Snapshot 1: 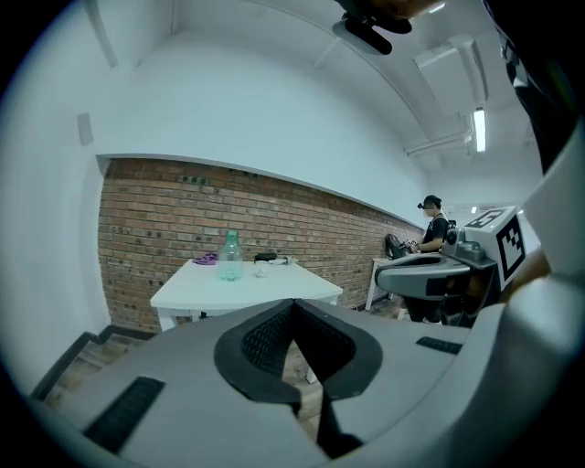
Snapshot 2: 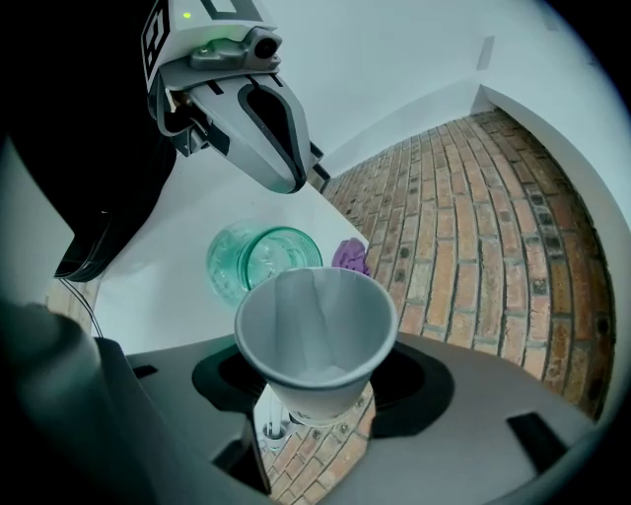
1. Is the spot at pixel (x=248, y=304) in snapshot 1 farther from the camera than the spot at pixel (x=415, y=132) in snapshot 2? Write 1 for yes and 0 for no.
0
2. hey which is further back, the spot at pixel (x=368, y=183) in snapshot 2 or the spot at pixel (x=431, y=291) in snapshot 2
spot at pixel (x=368, y=183) in snapshot 2
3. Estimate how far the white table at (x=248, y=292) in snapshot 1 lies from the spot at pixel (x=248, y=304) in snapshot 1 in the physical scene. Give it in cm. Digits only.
8.2
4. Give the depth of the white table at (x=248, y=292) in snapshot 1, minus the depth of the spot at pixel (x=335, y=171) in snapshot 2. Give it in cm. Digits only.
-78.2
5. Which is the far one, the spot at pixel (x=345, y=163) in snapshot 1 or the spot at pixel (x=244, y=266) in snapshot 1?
spot at pixel (x=345, y=163) in snapshot 1
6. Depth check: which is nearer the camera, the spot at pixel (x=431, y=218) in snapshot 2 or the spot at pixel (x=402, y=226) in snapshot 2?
spot at pixel (x=431, y=218) in snapshot 2
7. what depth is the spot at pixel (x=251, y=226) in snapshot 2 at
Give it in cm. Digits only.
31.0
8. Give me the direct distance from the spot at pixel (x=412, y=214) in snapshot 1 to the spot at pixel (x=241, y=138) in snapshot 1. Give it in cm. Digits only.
304.5
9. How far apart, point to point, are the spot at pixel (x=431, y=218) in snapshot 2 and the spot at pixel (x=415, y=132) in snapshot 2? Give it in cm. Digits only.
76.8
